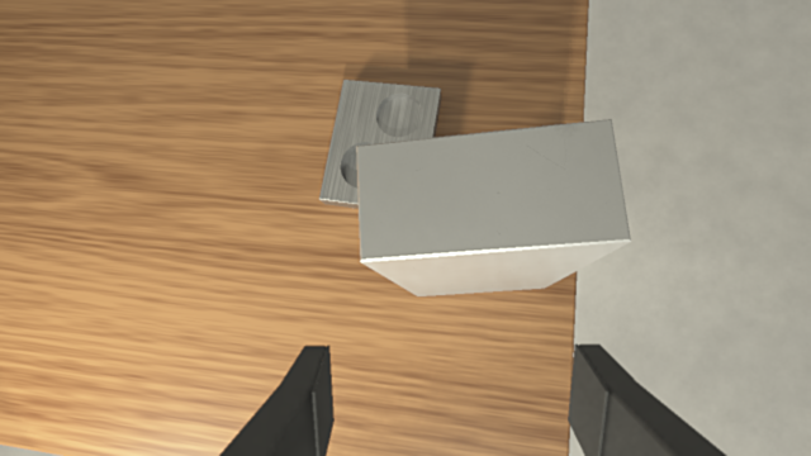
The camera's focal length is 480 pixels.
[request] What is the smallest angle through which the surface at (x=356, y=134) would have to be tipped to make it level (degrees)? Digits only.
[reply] 0
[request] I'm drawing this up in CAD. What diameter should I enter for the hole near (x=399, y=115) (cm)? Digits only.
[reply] 4.1
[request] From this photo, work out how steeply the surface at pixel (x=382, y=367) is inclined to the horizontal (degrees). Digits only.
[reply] 0
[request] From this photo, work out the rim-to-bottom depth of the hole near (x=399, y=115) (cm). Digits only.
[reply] 0.8
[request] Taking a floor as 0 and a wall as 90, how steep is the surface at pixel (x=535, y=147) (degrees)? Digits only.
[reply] 0
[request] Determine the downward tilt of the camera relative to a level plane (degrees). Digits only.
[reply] 76
